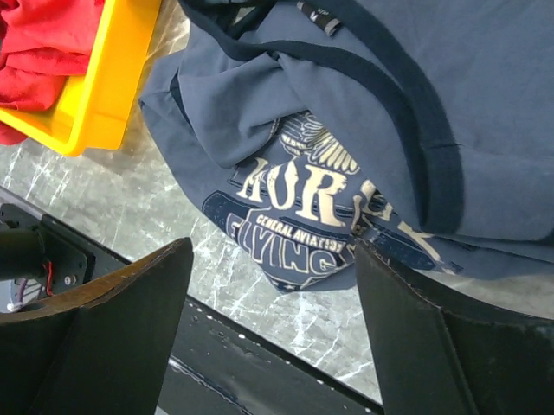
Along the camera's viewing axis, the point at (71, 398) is 7.0 cm out.
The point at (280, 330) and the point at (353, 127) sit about 18.6 cm from each other.
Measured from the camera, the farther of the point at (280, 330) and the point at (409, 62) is the point at (280, 330).
